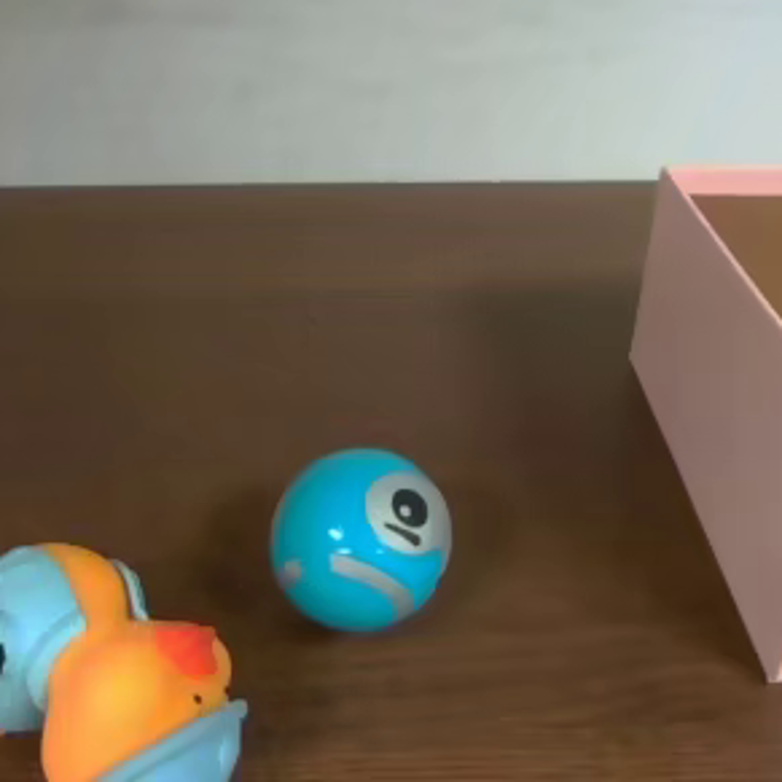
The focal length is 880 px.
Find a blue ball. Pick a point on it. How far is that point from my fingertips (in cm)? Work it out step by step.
Where the fingertips would meet: at (407, 608), depth ~ 9.5 cm
Blue ball: at (364, 514), depth ~ 26.2 cm
Ahead = object depth - fingertip depth = 26.2 - 9.5 = 16.7 cm
Right of the fingertips ~ -1.5 cm
Down from the fingertips ~ 3.1 cm
Total distance = sqrt(ahead**2 + right**2 + down**2) = sqrt(16.7**2 + (-1.5)**2 + 3.1**2) = 17.1 cm
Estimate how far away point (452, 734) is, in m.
0.259
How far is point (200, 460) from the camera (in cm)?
36.5
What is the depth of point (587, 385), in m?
0.414
